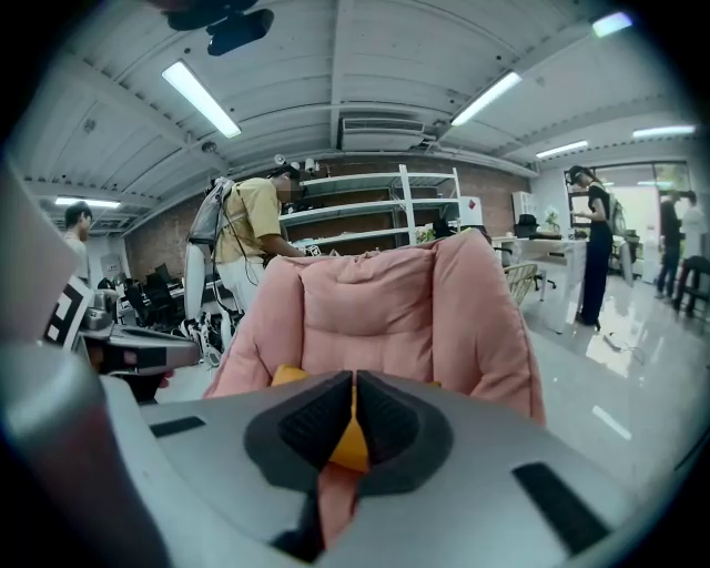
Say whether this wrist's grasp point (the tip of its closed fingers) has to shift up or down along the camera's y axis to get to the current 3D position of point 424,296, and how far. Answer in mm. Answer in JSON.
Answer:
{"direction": "up", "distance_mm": 30}

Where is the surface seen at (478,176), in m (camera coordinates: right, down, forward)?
(2.789, -2.541, 2.962)

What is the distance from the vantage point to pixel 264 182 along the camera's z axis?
29.83 inches

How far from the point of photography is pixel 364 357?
398 millimetres

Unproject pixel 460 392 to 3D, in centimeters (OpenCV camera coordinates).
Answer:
(18.8, 19.1, 24.8)

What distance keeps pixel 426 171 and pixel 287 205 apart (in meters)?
2.673

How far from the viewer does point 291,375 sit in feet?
1.127

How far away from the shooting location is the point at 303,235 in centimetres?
264.9

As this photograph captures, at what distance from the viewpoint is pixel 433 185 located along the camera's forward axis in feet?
9.025

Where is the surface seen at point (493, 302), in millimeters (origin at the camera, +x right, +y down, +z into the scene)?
(230, 26, 239)

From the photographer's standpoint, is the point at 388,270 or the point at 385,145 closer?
the point at 388,270

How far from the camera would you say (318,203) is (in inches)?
102.02

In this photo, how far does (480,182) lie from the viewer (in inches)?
118.09

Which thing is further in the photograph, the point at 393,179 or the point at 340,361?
the point at 393,179

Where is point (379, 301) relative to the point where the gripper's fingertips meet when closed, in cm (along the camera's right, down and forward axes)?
(5.9, -1.9, 28.5)

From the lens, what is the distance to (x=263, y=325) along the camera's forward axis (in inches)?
15.74

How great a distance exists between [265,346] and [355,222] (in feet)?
8.787

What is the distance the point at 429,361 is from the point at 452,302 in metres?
0.139

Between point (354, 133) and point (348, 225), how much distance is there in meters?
1.441

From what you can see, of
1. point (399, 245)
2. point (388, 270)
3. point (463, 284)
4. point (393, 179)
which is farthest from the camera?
point (399, 245)

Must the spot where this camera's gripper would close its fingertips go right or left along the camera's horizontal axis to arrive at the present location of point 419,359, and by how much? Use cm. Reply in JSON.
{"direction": "right", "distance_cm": 14.6}

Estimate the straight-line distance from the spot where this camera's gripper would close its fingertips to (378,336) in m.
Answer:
0.317

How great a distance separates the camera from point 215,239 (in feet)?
2.323

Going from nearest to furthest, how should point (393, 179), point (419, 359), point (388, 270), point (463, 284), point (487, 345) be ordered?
1. point (487, 345)
2. point (463, 284)
3. point (419, 359)
4. point (388, 270)
5. point (393, 179)

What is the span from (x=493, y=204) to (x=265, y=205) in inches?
185.78

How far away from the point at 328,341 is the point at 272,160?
3.247 metres

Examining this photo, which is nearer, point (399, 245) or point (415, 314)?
point (415, 314)
